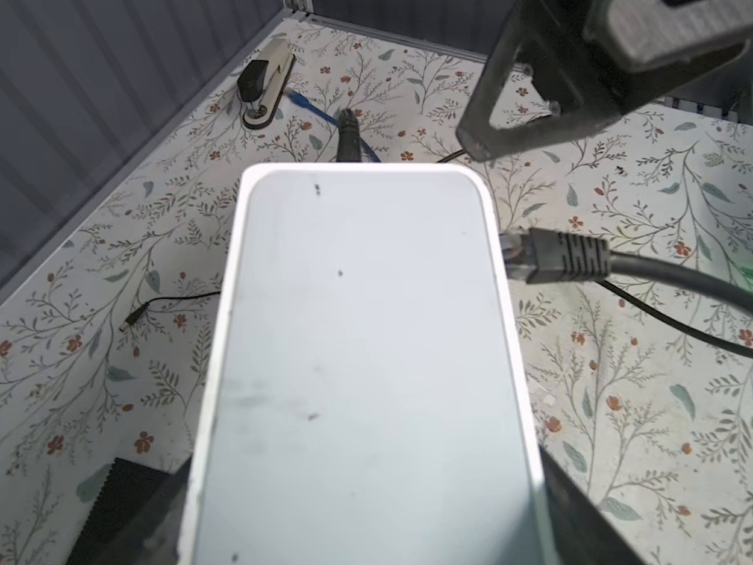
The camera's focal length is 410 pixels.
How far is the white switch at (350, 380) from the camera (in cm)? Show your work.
Real size ≈ 7.0 cm
Edges: (206, 380), (526, 380)
Size in pixels = 526 - 206 = 320 px
Depth = focal length * real size / size in pixels = 410 * 7.0 / 320 = 9.0 cm
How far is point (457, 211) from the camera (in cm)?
11.1
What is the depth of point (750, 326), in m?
0.376
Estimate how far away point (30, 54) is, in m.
0.430
